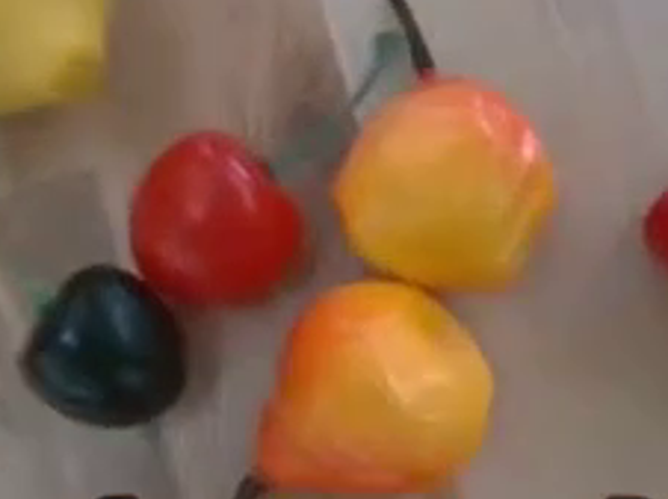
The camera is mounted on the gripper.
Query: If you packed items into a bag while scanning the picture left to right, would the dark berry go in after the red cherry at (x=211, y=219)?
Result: no
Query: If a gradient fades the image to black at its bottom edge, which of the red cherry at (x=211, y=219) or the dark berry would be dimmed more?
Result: the dark berry
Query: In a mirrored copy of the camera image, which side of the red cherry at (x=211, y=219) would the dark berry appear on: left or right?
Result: right
